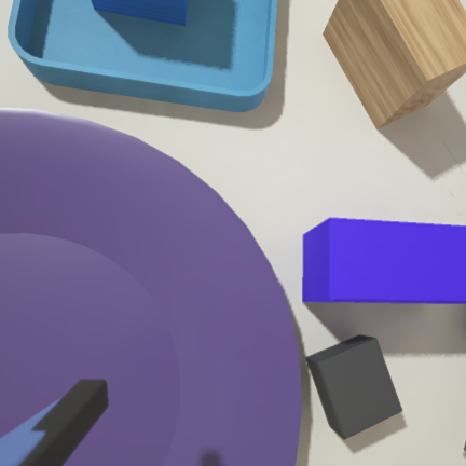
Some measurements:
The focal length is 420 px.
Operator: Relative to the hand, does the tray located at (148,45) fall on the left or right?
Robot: Left for the tray located at (148,45).
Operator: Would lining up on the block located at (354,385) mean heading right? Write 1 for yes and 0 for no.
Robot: 1
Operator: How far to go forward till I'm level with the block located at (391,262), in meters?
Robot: Looks like 0.060 meters.
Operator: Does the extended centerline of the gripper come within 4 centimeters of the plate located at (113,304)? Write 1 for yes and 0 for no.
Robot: 0
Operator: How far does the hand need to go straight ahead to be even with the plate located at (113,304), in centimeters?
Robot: Approximately 7.0 centimeters.
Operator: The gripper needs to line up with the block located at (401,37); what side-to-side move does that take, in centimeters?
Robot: 4.5 centimeters to the right to line up with the block located at (401,37).
